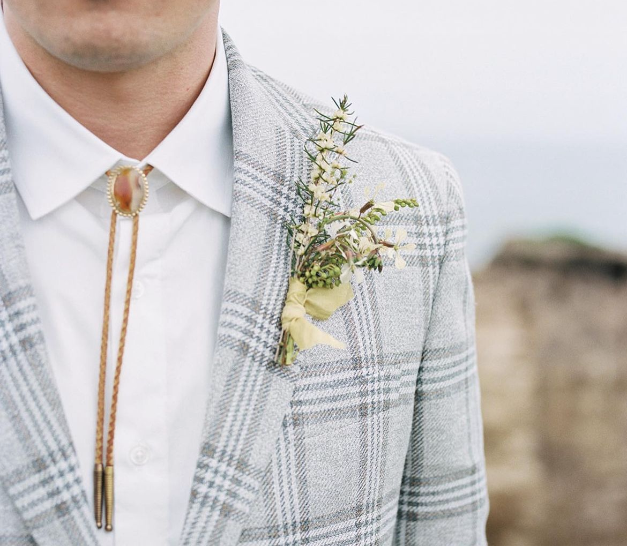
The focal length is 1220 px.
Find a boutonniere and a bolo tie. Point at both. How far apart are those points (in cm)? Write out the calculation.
Boutonniere: at (331, 237), depth ≈ 86.9 cm
Bolo tie: at (128, 207), depth ≈ 82.2 cm
Offset in the image plane ≈ 13.8 cm
Depth offset = 86.9 − 82.2 = 4.7 cm
Distance = √(offset in the image plane² + depth offset²) = √(13.8² + 4.7²) = 14.6 cm
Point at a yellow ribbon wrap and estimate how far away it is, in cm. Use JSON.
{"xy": [314, 309], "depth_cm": 84.5}
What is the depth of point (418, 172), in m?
0.950
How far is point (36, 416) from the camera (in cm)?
76.9
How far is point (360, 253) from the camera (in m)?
0.836
